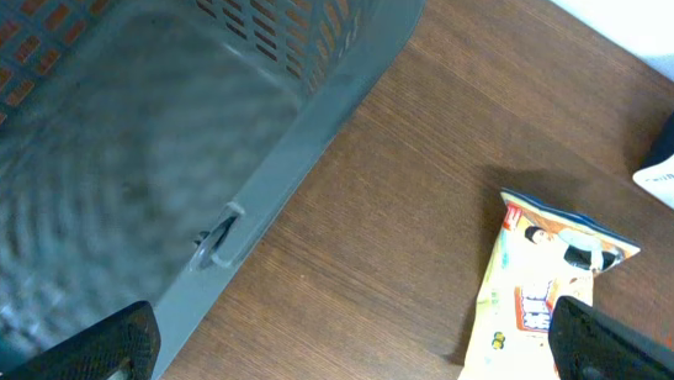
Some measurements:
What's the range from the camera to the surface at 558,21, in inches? approximately 18.2 in
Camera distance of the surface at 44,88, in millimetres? approximately 379 mm
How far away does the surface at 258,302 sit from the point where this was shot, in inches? approximately 16.4 in
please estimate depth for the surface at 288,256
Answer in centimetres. approximately 42.3 cm
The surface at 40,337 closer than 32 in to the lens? yes
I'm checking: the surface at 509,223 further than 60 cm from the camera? no
